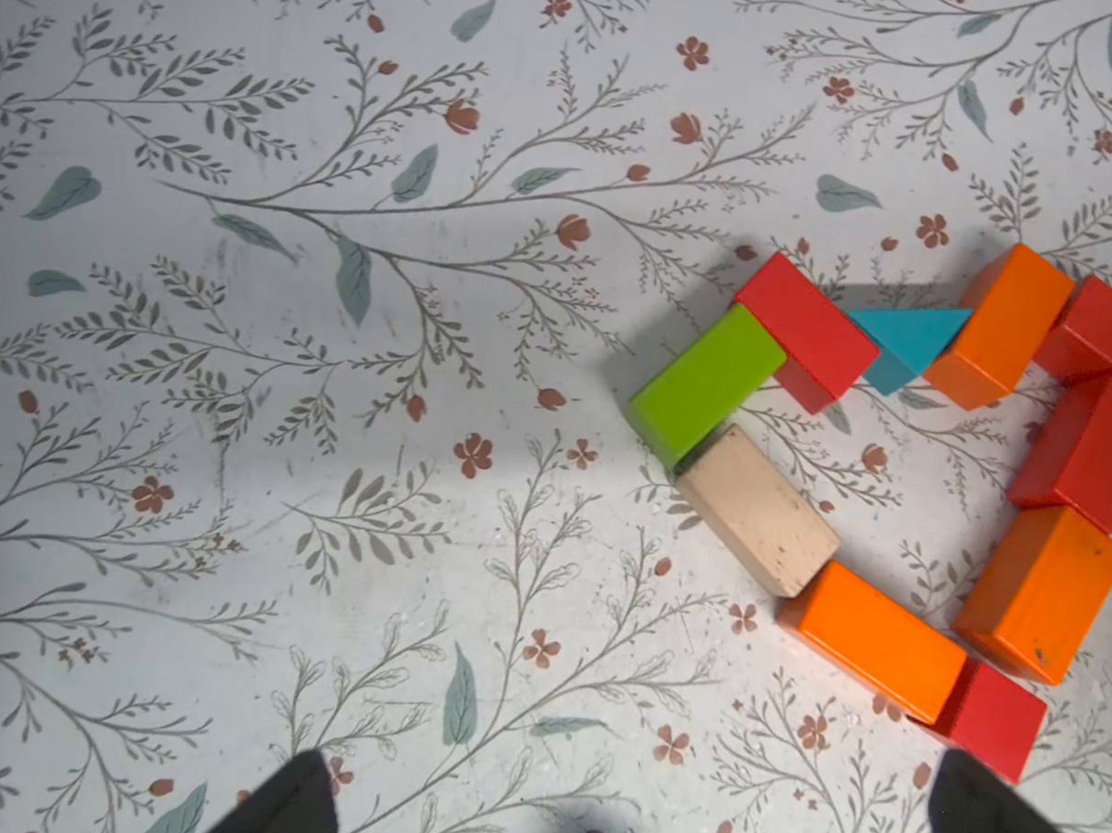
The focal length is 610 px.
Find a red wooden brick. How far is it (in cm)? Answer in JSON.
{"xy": [1106, 428], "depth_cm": 24.9}
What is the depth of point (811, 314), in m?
0.250
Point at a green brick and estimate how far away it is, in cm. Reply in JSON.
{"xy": [687, 401], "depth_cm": 23.8}
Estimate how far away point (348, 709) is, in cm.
23.6
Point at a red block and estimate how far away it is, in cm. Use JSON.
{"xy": [832, 352], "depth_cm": 24.8}
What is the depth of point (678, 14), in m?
0.306
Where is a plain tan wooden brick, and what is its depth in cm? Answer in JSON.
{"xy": [760, 515], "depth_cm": 23.2}
